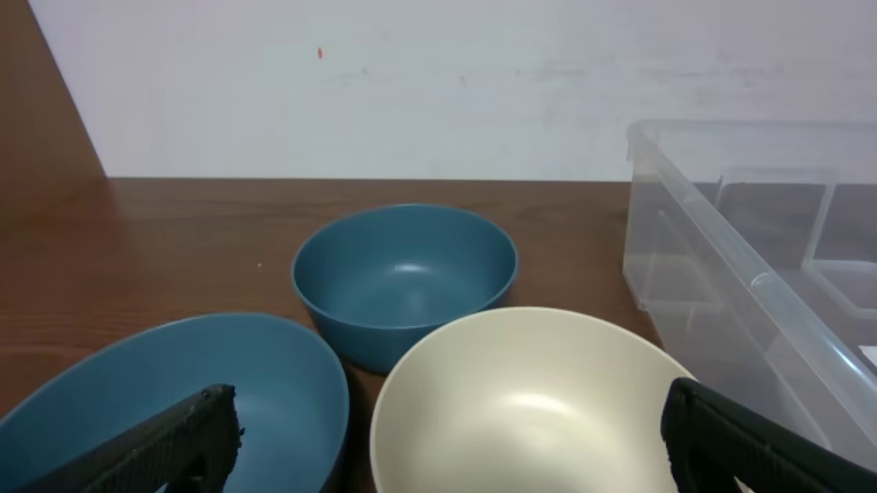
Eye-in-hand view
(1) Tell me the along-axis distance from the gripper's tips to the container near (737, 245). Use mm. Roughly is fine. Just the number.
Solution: 114
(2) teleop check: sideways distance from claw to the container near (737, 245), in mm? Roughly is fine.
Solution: right 138
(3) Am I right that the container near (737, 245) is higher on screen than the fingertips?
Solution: yes
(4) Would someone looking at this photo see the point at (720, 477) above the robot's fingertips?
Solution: no
